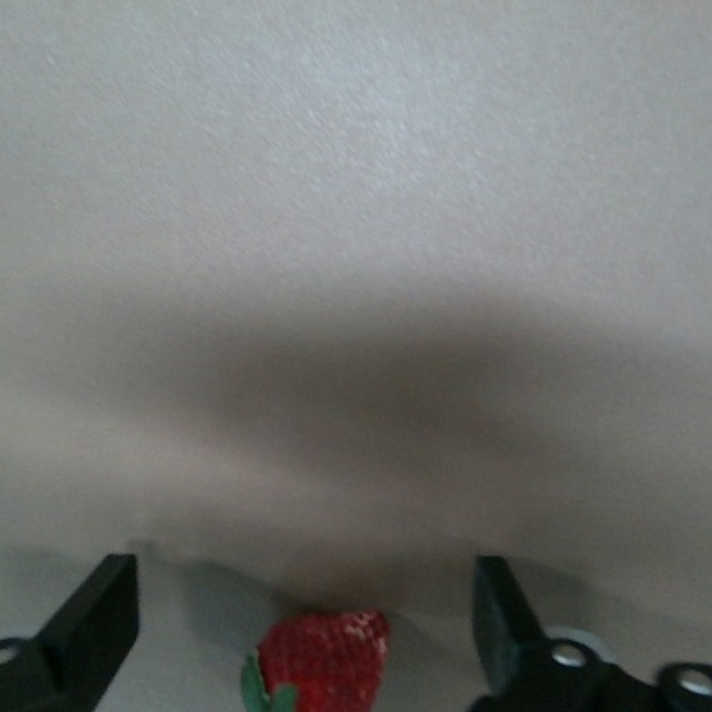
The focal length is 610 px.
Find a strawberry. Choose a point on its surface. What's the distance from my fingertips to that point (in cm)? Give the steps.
Where the fingertips would meet: pixel (306, 572), depth ≈ 16.4 cm
Strawberry: pixel (320, 661), depth ≈ 13.5 cm
Ahead = object depth - fingertip depth = 13.5 - 16.4 = -2.9 cm
Right of the fingertips ≈ 0.5 cm
Down from the fingertips ≈ 0.9 cm
Total distance = sqrt(ahead^2 + right^2 + down^2) = sqrt((-2.9)^2 + 0.5^2 + 0.9^2) = 3.1 cm
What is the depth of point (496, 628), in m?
0.126
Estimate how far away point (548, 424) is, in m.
0.142
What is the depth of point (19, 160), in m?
0.141
